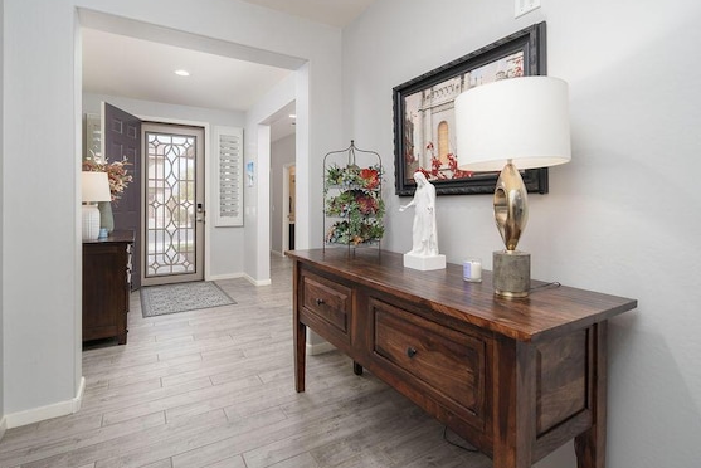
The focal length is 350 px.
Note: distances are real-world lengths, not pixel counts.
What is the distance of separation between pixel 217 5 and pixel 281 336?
2.63 m

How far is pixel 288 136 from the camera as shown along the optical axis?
740cm

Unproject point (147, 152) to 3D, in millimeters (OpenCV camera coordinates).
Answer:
(-2953, -1185, 5058)

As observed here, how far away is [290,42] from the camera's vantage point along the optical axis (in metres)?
2.63

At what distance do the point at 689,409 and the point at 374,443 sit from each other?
1243 millimetres

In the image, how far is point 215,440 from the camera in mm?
1742

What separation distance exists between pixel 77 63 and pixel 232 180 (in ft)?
12.0

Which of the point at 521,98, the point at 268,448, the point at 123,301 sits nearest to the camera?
the point at 521,98

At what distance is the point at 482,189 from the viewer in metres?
1.66

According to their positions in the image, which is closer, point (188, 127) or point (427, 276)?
point (427, 276)

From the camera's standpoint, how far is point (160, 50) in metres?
3.32

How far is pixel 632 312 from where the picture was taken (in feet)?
3.92

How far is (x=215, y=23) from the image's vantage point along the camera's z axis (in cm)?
237

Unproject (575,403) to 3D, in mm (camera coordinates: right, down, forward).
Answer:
(708, 532, 1098)

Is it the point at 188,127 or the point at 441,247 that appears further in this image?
the point at 188,127

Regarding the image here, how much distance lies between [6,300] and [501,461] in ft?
7.88

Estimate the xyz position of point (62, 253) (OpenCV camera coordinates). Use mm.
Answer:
(-1617, 109, 1950)

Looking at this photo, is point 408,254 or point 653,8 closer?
point 653,8

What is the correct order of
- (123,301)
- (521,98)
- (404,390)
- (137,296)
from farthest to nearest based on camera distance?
(137,296)
(123,301)
(404,390)
(521,98)

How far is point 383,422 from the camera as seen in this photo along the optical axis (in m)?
1.92

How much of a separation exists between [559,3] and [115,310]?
3.56 metres

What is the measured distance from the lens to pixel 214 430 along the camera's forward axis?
1824mm

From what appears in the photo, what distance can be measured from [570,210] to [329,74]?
217cm
